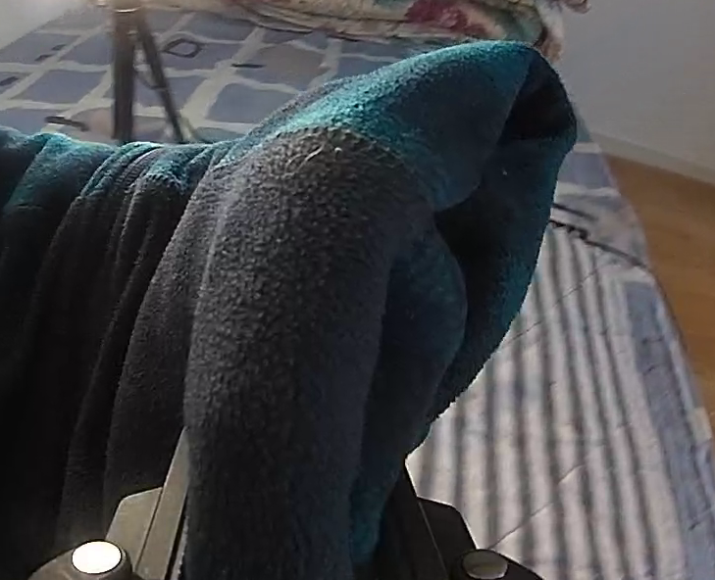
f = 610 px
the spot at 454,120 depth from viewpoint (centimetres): 10
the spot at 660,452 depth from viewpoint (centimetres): 39
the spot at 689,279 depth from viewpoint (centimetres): 121
